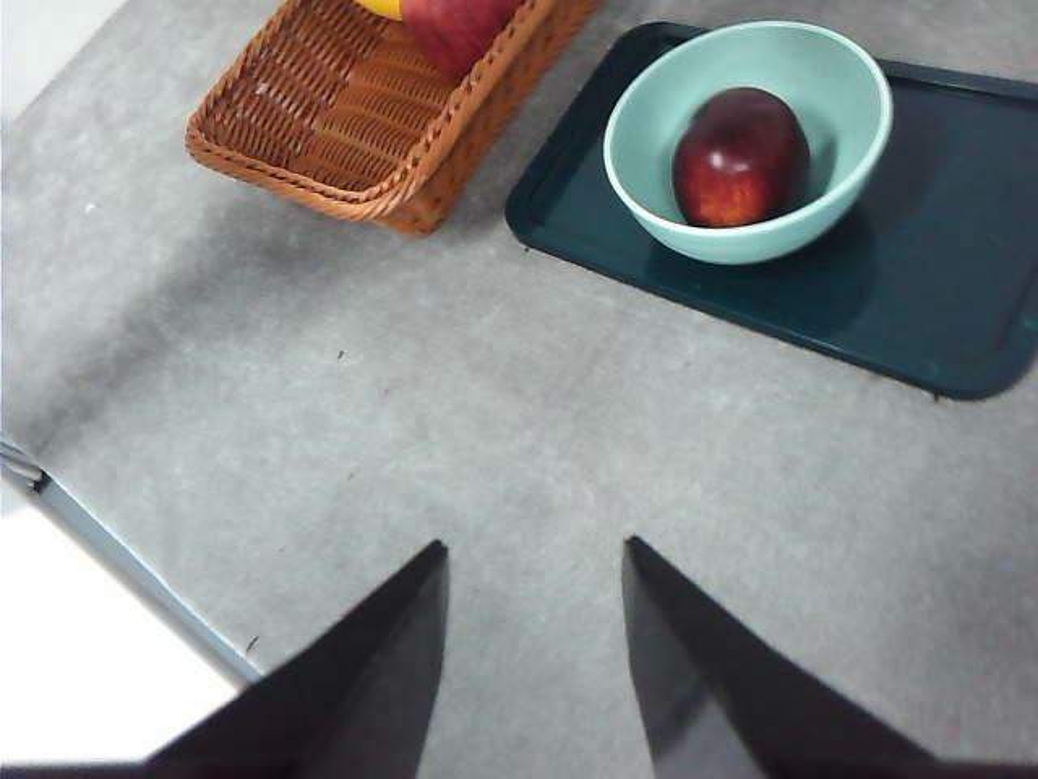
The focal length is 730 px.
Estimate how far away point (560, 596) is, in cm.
31.7
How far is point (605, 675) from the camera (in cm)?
29.7
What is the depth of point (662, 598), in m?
0.10
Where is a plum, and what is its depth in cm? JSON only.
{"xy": [742, 158], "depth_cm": 31.4}
